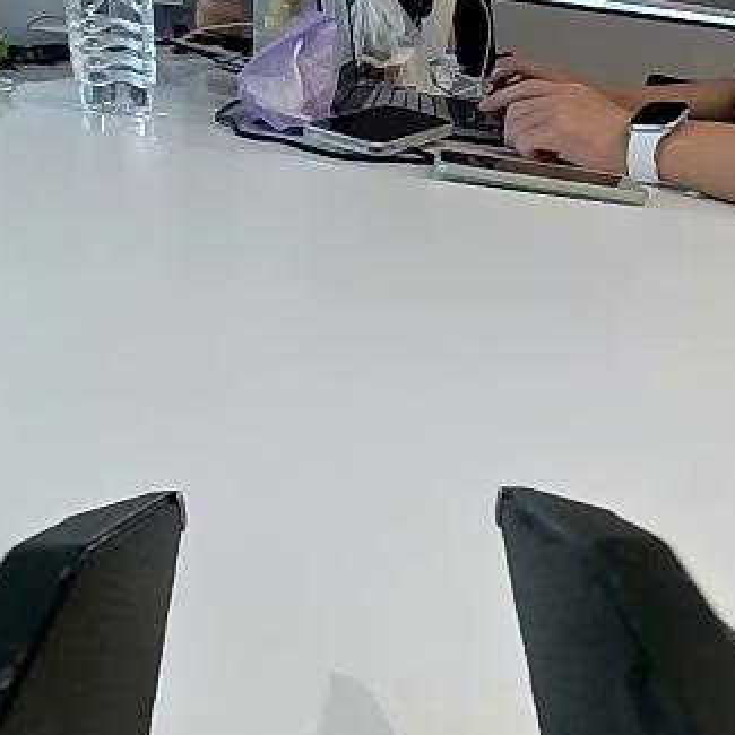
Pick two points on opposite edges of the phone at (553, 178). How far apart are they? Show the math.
Actual size ~ 16.4 cm
Endpoints: (437, 163), (646, 191)
Apparent size = sqrt((646 - 437)**2 + (191 - 163)**2) = 211 px
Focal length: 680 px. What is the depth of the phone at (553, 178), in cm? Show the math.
Distance from the camera = focal length * actual size / apparent size = 680 * 16.4 / 211 = 52.9 cm
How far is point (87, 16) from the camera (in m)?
0.563
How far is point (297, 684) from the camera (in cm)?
12.3
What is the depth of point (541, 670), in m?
0.091
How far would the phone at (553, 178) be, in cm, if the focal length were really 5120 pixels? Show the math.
Distance from the camera = focal length * actual size / apparent size = 5120 * 16.4 / 211 = 398.0 cm
